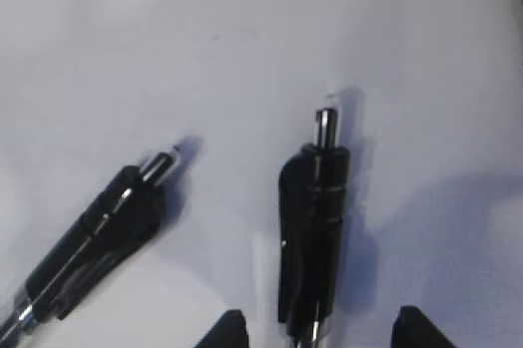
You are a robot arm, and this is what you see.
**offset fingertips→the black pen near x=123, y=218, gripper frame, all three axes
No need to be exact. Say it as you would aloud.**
left: five centimetres; up: three centimetres; forward: one centimetre

